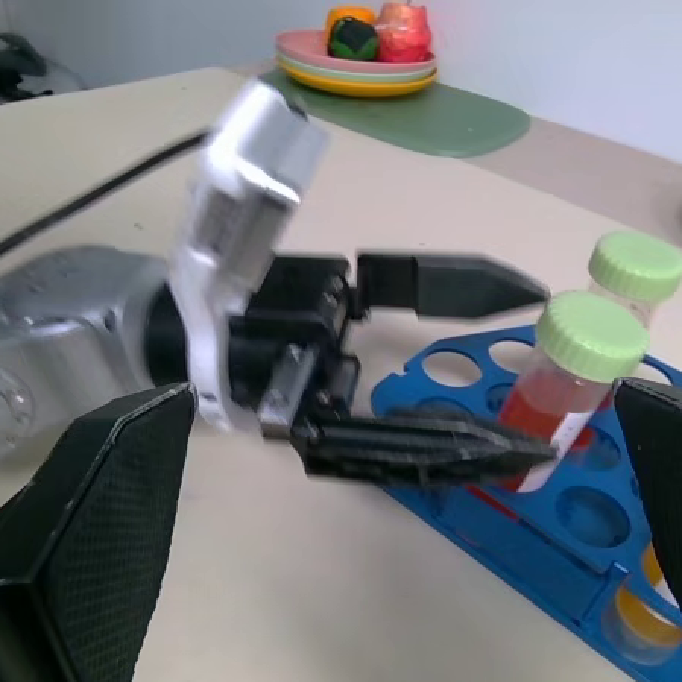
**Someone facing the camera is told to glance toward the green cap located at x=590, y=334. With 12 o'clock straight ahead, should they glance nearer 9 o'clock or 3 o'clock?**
9 o'clock

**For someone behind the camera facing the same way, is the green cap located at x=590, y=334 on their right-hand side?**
yes

